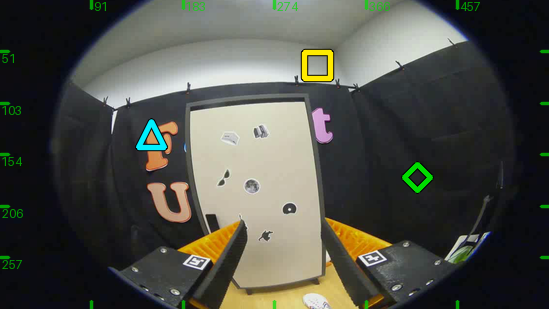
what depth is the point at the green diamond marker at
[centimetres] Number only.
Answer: 65.3
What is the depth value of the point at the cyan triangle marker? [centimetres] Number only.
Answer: 73.6
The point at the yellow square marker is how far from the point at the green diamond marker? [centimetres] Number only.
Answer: 156.3
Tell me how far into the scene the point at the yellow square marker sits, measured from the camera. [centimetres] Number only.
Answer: 145.1
